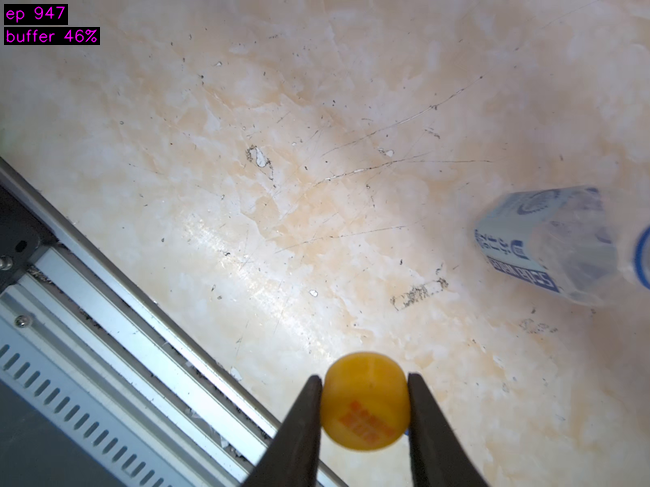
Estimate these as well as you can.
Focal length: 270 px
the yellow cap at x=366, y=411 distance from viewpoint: 3.2 inches
